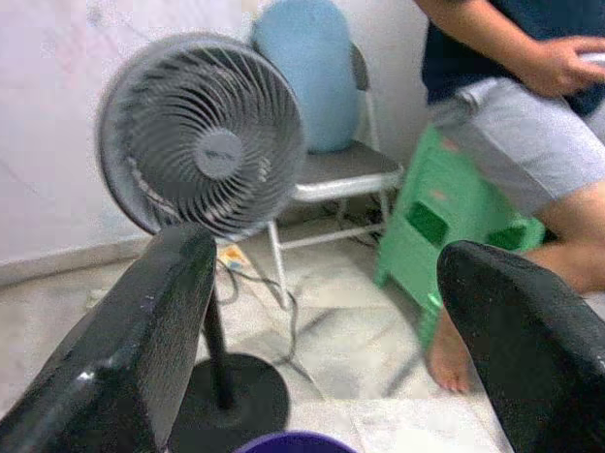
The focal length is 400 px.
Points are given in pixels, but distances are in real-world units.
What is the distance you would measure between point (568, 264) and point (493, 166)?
0.220 m

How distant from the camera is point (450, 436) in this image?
2.872ft

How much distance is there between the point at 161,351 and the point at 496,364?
0.063 meters

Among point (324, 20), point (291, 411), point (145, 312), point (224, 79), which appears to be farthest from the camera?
point (324, 20)

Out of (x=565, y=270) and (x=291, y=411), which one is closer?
(x=565, y=270)

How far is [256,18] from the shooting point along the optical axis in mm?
1158

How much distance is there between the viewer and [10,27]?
0.936 metres

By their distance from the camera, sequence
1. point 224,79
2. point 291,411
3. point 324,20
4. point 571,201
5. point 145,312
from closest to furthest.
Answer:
point 145,312
point 224,79
point 571,201
point 291,411
point 324,20

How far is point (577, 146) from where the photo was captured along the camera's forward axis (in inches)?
26.69

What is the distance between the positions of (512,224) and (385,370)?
0.477m

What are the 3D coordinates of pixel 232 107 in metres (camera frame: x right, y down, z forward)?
(-0.088, -0.149, 0.498)

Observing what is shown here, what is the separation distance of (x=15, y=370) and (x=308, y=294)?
0.768 meters

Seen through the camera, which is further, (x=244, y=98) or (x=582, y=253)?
(x=582, y=253)

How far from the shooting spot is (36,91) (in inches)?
39.92

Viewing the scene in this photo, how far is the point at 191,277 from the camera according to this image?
0.260 feet

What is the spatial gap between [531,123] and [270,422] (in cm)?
79.7

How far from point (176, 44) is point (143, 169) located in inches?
5.80

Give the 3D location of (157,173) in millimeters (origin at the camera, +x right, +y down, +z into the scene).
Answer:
(-175, -64, 480)

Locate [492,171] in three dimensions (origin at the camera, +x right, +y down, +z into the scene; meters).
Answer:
(0.373, -0.108, 0.775)

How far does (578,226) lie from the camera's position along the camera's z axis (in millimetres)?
666

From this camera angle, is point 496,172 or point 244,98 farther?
point 496,172

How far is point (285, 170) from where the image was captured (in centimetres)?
57.0

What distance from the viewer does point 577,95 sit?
769mm
